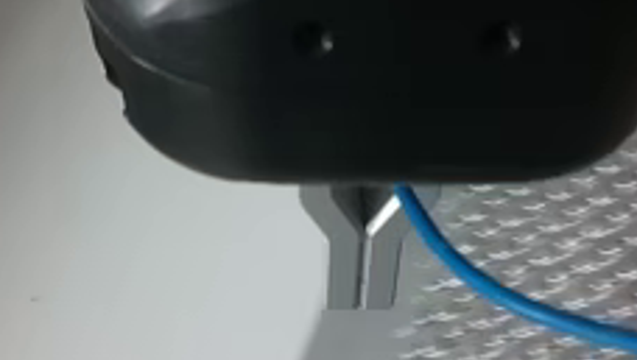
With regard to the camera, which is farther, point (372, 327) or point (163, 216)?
point (163, 216)

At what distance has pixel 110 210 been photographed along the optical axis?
4.953 ft

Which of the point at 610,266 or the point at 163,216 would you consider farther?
the point at 163,216

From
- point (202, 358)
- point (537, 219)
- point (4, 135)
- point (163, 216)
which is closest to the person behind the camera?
point (537, 219)

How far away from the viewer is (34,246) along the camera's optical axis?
1520mm

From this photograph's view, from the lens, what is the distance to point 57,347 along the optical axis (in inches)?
53.43

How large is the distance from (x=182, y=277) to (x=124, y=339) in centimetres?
13.3

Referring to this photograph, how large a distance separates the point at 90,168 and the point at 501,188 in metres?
1.261

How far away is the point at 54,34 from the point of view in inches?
75.43

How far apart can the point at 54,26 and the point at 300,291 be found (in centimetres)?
108.2

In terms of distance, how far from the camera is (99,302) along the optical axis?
138.3 cm

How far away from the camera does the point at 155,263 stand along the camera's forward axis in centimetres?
138.2

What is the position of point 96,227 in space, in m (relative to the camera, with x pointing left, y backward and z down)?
(0.394, -1.494, 0.084)

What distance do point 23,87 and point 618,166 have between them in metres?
1.614

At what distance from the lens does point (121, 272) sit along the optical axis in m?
1.409

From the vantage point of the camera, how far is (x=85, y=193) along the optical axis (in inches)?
61.25

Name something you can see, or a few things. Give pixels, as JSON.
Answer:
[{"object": "blue cable", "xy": [618, 336]}]

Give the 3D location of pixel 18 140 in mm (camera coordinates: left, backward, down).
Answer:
(611, -1726, -79)
